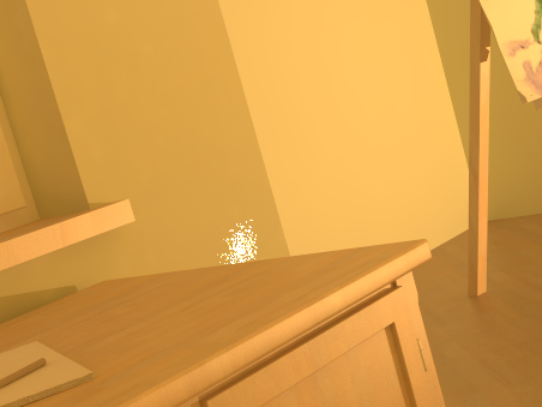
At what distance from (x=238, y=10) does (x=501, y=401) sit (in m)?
2.13

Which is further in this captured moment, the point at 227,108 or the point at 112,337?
the point at 227,108

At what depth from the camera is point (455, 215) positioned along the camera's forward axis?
5.26 metres

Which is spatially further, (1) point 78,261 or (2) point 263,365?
(1) point 78,261

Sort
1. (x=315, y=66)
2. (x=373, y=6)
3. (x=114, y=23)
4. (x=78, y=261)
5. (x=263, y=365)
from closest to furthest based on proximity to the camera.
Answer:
(x=263, y=365), (x=78, y=261), (x=114, y=23), (x=315, y=66), (x=373, y=6)

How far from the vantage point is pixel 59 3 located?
1890 millimetres

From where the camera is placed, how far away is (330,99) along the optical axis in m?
4.65

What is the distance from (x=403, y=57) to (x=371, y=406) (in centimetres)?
396

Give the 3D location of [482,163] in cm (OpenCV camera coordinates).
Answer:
(76, -14, 376)

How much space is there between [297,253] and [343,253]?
115 inches

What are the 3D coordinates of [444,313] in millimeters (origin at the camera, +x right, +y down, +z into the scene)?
(632, 402, 3834)

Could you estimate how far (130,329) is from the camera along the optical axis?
4.39 ft

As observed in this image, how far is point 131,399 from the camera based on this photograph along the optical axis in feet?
3.29

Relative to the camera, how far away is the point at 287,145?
4.40 meters

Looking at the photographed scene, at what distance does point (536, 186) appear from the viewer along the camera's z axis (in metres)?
5.18

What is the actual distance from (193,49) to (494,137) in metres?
3.40

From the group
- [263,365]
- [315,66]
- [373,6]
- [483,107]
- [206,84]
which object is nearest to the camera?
[263,365]

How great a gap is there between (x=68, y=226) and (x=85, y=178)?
0.13m

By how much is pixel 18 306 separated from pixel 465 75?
387cm

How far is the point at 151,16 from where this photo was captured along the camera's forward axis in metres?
2.04

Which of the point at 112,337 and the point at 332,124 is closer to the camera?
the point at 112,337

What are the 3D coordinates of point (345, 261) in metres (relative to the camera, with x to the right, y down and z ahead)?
(0.10, 0.08, 1.39)

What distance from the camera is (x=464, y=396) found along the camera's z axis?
9.51 ft
